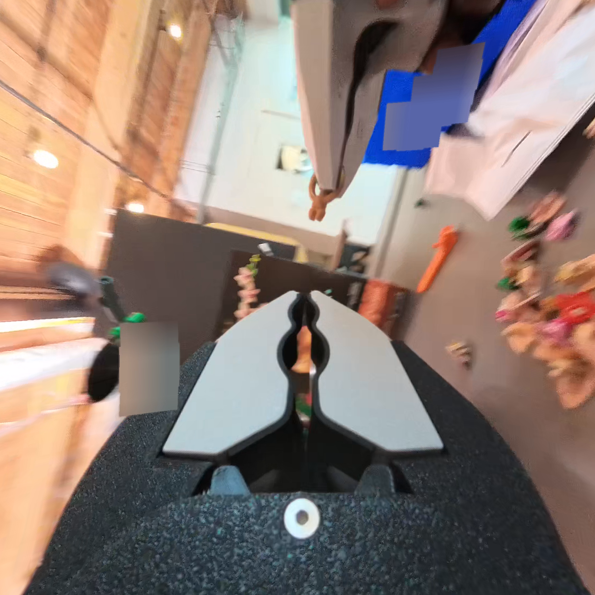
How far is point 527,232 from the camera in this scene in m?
0.168

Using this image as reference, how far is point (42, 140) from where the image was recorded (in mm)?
2731

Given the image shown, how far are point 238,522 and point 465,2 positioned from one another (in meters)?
0.161

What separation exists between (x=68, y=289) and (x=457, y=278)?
331.9cm

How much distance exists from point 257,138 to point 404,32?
551.2 centimetres

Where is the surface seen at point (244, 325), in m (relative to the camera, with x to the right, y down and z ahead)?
(-0.019, 0.010, 0.104)

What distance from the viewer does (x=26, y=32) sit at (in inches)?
96.00

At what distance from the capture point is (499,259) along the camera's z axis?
19.5 centimetres

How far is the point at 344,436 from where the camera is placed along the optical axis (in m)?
0.065

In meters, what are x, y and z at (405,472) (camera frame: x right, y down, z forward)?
(0.022, 0.036, 0.057)

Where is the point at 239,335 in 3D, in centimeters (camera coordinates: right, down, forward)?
(-2.0, 1.3, 9.9)

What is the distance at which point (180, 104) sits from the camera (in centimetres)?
436.8

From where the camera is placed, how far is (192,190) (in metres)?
4.925

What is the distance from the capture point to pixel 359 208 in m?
4.935

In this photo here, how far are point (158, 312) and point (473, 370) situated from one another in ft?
1.850

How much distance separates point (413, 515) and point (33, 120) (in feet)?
12.290

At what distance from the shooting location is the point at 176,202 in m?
4.997

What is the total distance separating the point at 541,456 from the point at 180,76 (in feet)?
18.280
